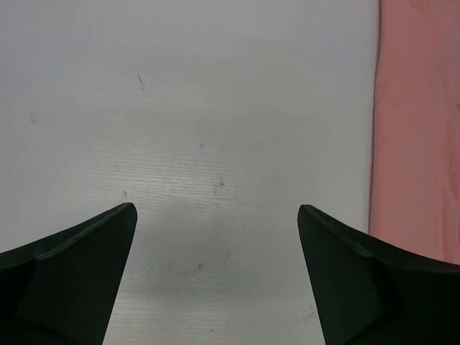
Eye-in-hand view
Query: fingertips to the pink cloth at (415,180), forward component along the tool axis only? (Unit: cm) Round it. Digits only.
Result: 12
Query: Sideways, where's the pink cloth compared to the fingertips? (Unit: cm) Round it. Digits only. Positive means left.
Result: -22
